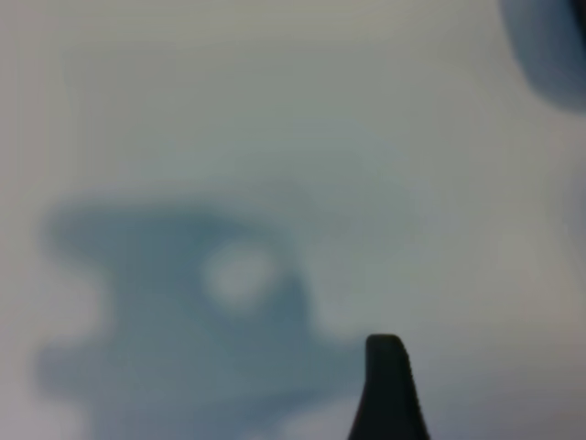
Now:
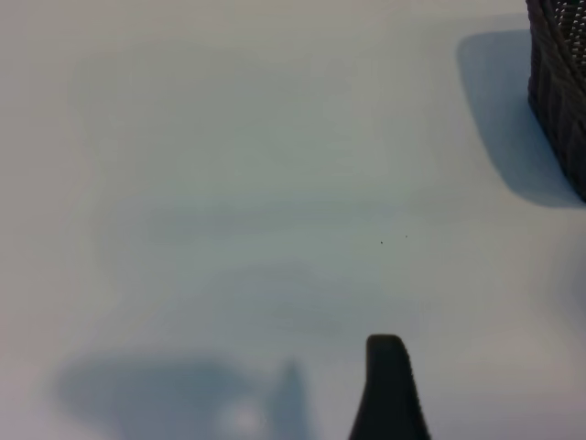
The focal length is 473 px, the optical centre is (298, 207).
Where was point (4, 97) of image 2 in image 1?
out of view
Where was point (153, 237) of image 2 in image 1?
[127, 155]
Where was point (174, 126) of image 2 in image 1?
[145, 13]
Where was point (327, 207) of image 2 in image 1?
[329, 123]
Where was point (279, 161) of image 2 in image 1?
[274, 63]
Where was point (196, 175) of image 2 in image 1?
[174, 79]
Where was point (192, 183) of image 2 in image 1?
[170, 89]
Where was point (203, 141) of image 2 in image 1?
[182, 34]
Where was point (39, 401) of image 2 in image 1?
[14, 337]
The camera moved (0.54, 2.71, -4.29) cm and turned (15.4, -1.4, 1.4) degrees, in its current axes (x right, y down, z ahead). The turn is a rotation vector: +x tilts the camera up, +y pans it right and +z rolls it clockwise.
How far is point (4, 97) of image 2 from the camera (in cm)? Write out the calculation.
In image 1: out of view, so can't triangulate
Estimated depth ≈ 38.2 cm
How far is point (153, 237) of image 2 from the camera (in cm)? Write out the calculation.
In image 1: (127, 155)
Lens distortion: small
Corrected for the turn = (127, 155) rotated by (-15.4, 1.4, -1.4) degrees = (139, 287)
Shift in y = 287 - 237 = 50 px
Pixels from centre = 287 - 207 = 80 px
Depth = (focal length × move down - pixels from centre × move ahead) / shift = (473 × 2.71 - 80 × (-4.29)) / 50 = (1281.83 - (-343.2)) / 50 = 1625.03 / 50 = 32.5 cm
